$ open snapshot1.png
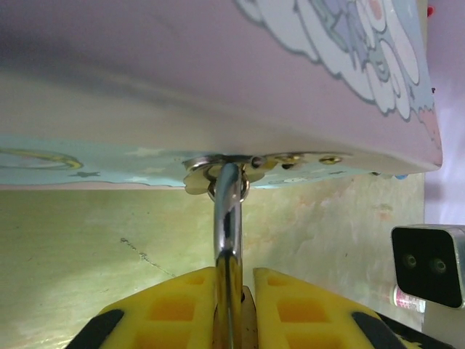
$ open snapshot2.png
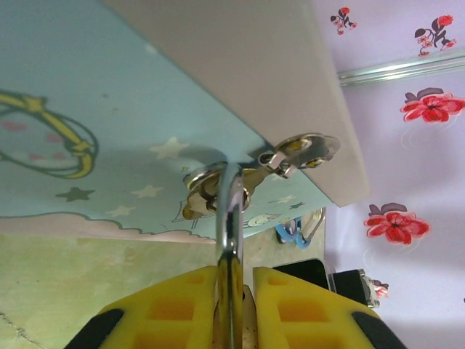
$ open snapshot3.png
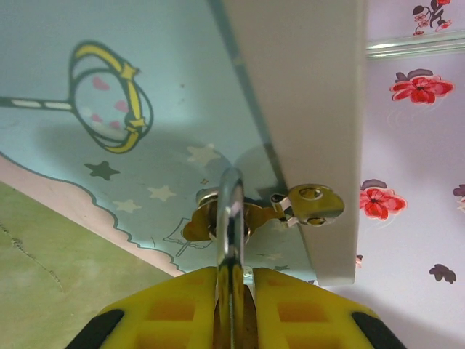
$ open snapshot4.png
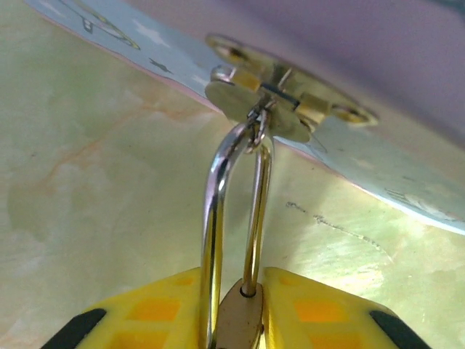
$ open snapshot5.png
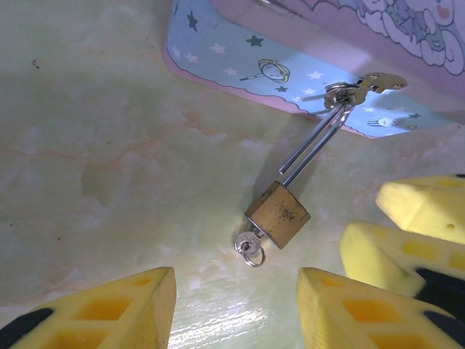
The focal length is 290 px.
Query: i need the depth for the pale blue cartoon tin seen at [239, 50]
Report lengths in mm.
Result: It's roughly 117 mm from the lens.
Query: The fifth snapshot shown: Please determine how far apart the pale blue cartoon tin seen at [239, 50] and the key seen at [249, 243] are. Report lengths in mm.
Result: 100 mm or so.
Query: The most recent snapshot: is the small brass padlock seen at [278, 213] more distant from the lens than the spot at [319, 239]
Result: No
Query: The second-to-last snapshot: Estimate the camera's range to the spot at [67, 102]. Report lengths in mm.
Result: The camera is 94 mm from the spot at [67, 102].
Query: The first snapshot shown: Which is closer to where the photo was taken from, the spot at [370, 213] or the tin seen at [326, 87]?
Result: The tin seen at [326, 87] is nearer the lens.
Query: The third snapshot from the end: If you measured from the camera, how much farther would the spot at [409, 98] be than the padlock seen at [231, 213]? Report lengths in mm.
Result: About 578 mm.
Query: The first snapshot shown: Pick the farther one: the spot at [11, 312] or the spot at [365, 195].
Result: The spot at [365, 195] is further.
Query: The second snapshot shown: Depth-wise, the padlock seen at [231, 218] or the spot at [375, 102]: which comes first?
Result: The padlock seen at [231, 218] is nearer.
